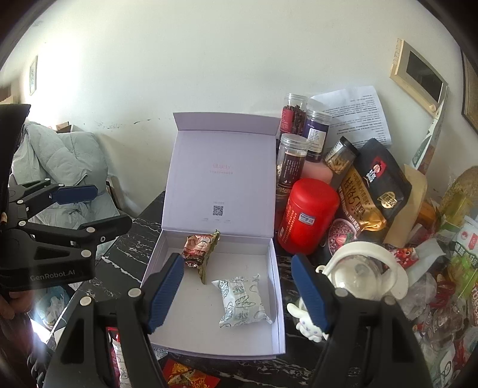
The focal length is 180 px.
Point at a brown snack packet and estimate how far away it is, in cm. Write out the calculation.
Pixel: (200, 245)
Edge pixels: (183, 249), (209, 256)
Size in the image = √((209 − 183)² + (256 − 249)²) = 27 px
Physical size ≈ 4.8 cm
Depth = focal length × physical size ÷ size in the image = 180 × 4.8 ÷ 27 = 32.0 cm
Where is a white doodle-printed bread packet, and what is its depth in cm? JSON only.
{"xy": [241, 298], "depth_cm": 25.3}
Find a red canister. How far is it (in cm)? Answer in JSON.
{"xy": [312, 203], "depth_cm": 30.8}
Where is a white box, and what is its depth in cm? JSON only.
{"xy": [226, 167], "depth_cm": 36.9}
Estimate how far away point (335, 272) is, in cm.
19.4
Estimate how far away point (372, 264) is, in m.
0.177
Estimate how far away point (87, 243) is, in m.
0.091
